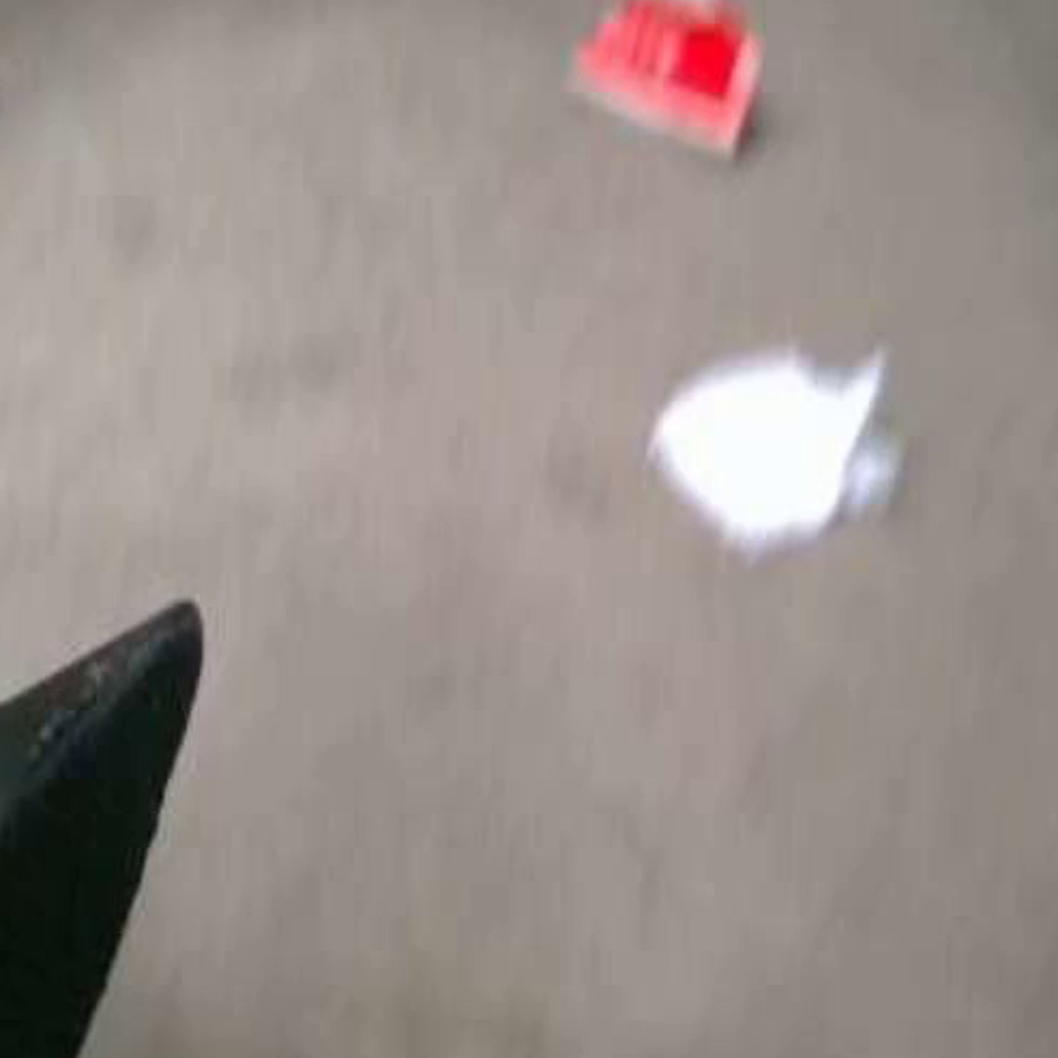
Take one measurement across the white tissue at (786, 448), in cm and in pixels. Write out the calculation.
Real size ≈ 12.7 cm
Endpoints: (660, 469), (887, 433)
Size in the image = √((887 − 660)² + (469 − 433)²) = 230 px
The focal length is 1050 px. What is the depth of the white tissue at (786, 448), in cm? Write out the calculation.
Depth = focal length × real size / size in the image = 1050 × 12.7 / 230 = 58.0 cm
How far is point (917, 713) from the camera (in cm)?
44.7
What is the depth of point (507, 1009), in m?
0.367
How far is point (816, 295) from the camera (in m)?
0.652
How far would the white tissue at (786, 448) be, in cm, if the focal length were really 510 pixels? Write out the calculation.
Depth = focal length × real size / size in the image = 510 × 12.7 / 230 = 28.2 cm
